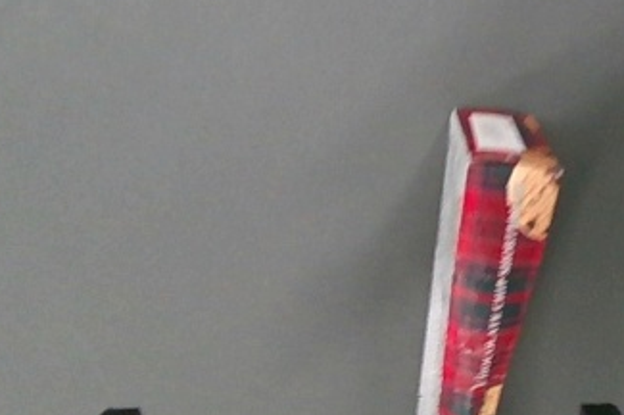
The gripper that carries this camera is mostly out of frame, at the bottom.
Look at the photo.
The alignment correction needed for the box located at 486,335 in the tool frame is 5 cm right and 5 cm down.
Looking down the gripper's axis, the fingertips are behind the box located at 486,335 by 16 cm.
